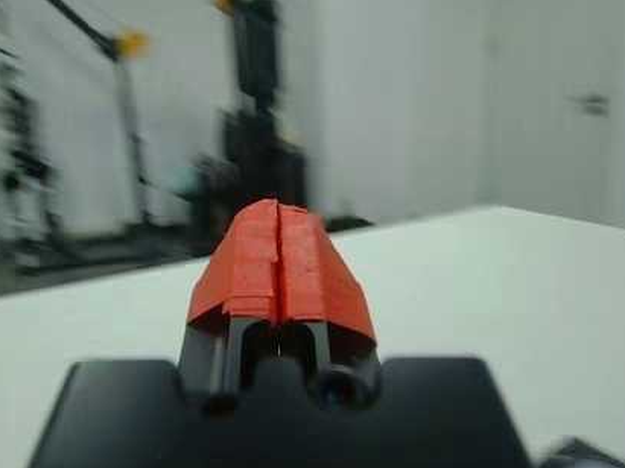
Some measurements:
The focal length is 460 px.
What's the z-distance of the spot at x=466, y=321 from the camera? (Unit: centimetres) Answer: 49.1 cm
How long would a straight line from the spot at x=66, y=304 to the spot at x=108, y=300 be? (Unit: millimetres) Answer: 51 mm
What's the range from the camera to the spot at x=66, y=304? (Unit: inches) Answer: 21.7 in
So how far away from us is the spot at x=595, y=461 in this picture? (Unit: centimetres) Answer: 25.5 cm
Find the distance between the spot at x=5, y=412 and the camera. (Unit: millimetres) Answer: 346 mm
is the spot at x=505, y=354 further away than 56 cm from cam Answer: nope
